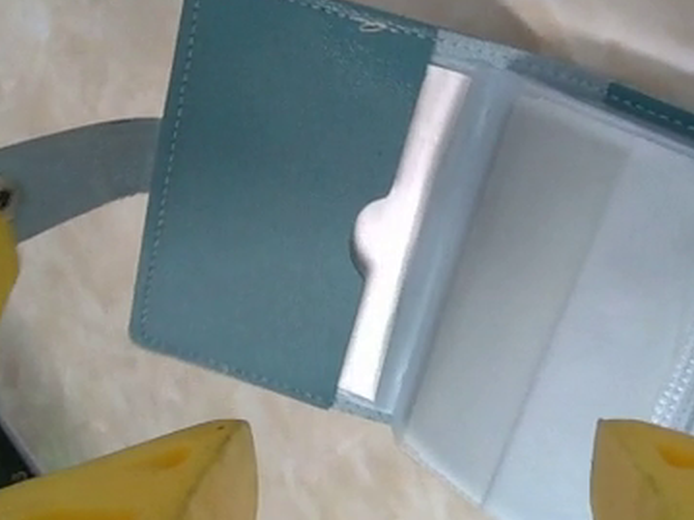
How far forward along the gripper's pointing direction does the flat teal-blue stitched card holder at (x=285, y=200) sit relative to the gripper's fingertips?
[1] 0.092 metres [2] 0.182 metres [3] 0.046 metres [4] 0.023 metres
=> 1
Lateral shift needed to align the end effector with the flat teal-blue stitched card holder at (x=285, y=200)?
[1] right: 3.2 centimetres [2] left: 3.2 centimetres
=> 2
